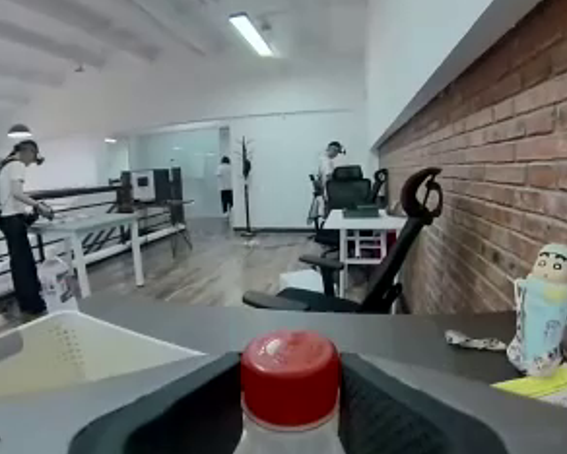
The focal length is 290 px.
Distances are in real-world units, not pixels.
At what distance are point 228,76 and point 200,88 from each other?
57.4 centimetres

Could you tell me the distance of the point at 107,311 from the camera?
71.1 cm

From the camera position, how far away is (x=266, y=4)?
3.039m

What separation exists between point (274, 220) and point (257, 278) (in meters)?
2.376

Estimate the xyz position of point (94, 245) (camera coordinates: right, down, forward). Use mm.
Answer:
(-3098, 329, 4327)

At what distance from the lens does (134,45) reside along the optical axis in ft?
14.391

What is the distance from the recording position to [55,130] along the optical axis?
4713mm

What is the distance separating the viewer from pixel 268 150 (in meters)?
5.200

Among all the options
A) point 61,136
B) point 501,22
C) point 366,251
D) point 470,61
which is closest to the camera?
point 501,22

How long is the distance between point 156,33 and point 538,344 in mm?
5853

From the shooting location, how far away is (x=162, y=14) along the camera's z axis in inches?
134.03

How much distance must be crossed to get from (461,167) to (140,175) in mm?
4133

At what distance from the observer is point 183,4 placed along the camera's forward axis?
338.6cm

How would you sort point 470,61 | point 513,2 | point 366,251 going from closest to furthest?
point 513,2 < point 470,61 < point 366,251

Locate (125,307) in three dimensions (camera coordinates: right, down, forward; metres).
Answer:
(-0.438, 0.226, 0.746)

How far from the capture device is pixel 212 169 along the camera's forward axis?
547.3 cm

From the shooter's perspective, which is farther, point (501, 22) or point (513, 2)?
point (501, 22)

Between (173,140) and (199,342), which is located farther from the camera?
(173,140)

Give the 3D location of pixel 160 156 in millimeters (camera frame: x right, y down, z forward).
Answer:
(-2455, -1389, 5452)

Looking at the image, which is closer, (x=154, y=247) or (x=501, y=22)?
(x=501, y=22)

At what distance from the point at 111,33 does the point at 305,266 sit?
481.8 centimetres

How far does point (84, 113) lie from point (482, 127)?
257.38 inches

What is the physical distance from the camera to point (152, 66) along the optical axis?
5115mm
